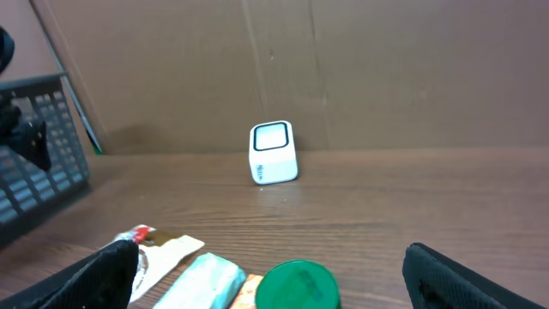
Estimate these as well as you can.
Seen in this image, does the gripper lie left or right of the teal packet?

Right.

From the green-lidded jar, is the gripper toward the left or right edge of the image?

Left.

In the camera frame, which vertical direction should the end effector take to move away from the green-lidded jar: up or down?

Up.

